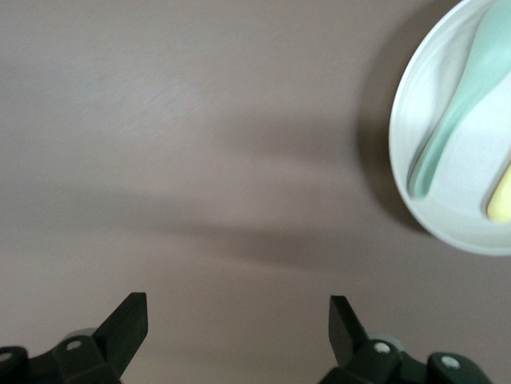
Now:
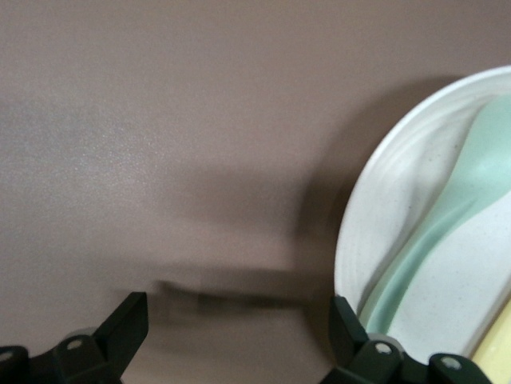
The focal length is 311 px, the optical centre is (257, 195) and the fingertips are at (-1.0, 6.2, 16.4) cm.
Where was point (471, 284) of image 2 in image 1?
[487, 148]
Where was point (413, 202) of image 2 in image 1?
[438, 97]
